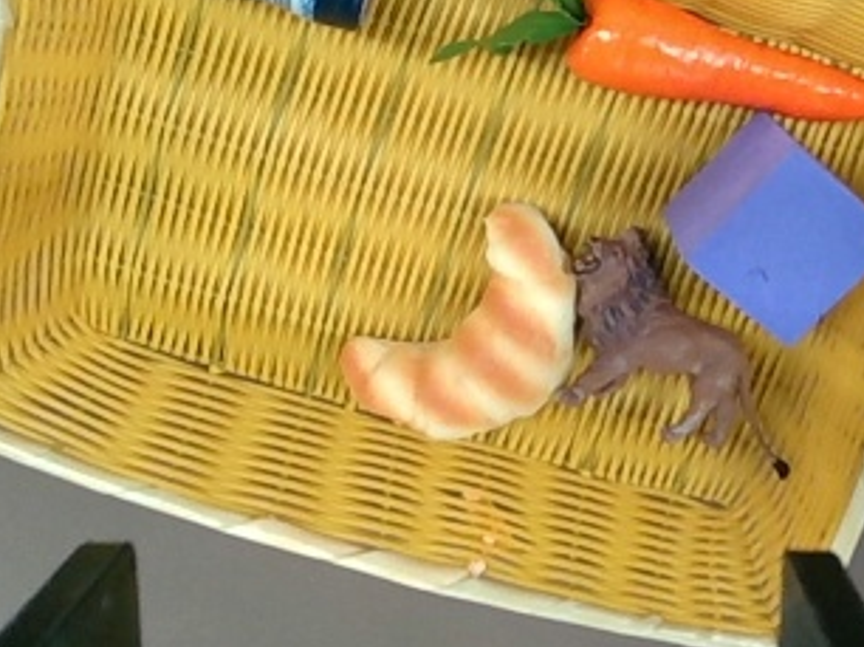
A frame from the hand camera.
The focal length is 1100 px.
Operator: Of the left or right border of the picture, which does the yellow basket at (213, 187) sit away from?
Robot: right
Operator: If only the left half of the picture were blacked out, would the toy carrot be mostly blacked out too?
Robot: no
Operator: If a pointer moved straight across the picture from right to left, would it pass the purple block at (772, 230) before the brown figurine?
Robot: yes
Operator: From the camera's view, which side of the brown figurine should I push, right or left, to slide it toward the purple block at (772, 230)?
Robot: left
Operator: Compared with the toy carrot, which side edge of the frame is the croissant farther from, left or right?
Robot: right
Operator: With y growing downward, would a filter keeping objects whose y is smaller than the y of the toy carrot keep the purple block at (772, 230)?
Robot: no
